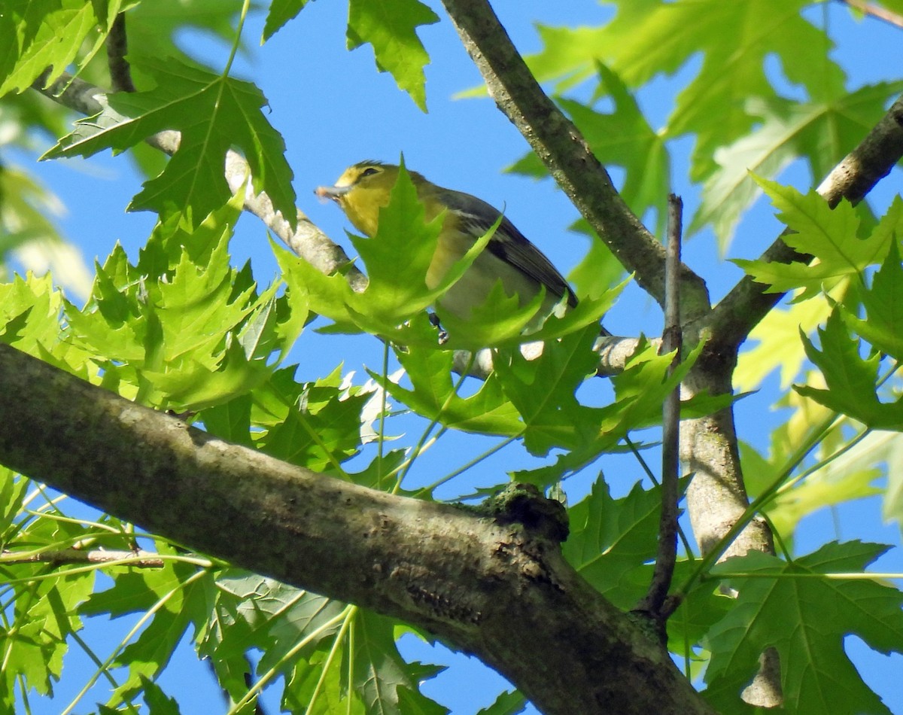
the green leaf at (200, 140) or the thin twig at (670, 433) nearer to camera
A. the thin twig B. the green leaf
A
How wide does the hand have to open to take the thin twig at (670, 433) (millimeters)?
6 millimeters.
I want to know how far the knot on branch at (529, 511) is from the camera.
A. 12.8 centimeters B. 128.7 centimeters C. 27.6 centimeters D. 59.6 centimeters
D
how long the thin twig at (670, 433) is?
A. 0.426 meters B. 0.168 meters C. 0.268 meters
B
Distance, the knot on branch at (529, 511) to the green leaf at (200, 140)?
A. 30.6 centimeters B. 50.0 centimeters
A
